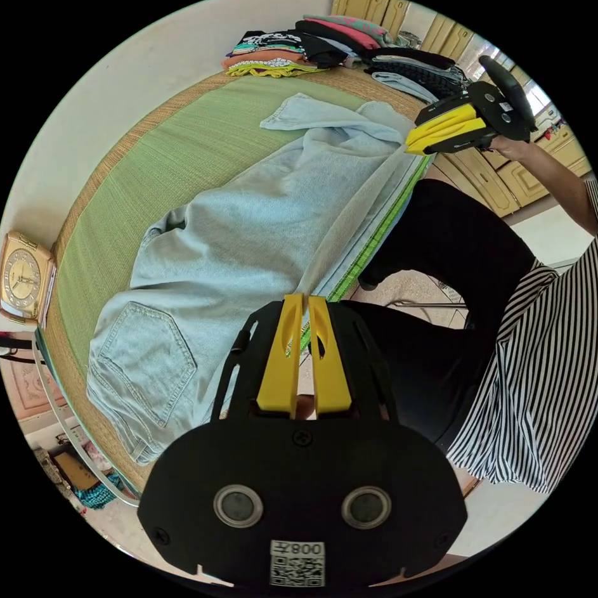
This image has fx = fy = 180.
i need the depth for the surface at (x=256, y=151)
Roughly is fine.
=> 0.34 m
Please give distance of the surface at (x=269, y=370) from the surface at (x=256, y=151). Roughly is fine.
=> 0.48 m
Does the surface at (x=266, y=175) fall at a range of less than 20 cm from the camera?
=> no
